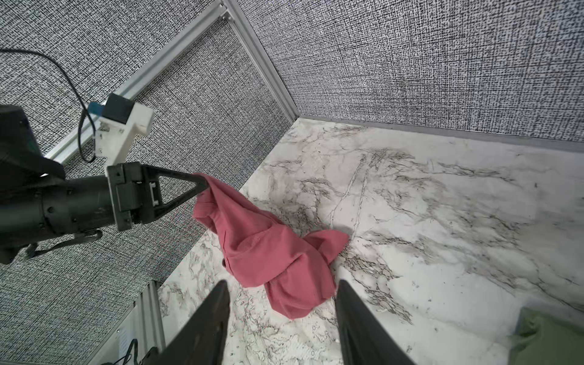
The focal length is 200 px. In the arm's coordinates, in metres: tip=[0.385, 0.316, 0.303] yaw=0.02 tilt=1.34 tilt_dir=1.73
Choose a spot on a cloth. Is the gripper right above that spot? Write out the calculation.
Cloth: at (274, 259)
Going straight down, the gripper lands: below the image
Gap right in the image ≈ -0.115 m
Gap up in the image ≈ 0.118 m
Image right, in the arm's axes = (cos(yaw), sin(yaw)) = (cos(0.02), sin(0.02)) = (1.000, 0.020)
Image up, in the arm's axes = (-sin(yaw), cos(yaw)) = (-0.020, 1.000)
Move = gap right × image right + gap up × image up = -0.115 × (1.000, 0.020) + 0.118 × (-0.020, 1.000) = (-0.117, 0.116) m
New position = tip + move = (0.385, 0.316) + (-0.117, 0.116) = (0.268, 0.432) m
Distance to move = √((-0.117)² + 0.116²) = 0.165 m
Lined up (within 0.02 m)? 0.165 ≥ 0.02, so no
